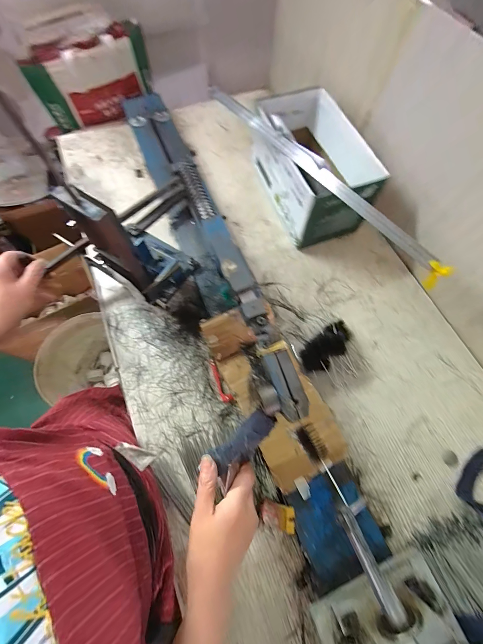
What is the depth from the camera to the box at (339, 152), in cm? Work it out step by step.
Edges: (284, 93), (352, 232)
True size across the view ≈ 32.3 cm
Apparent size = sqrt((352 - 284)^2 + (232 - 93)^2) = 155 px
Focal length ≈ 270 px
Distance from the camera = focal length * true size / apparent size = 270 * 32.3 / 155 = 56.3 cm
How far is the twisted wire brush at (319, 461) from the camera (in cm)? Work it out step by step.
Edges: (300, 426), (345, 506)
True size across the view ≈ 10.3 cm
Apparent size = sqrt((345 - 300)^2 + (506 - 426)^2) = 92 px
Distance from the camera = focal length * true size / apparent size = 270 * 10.3 / 92 = 30.2 cm
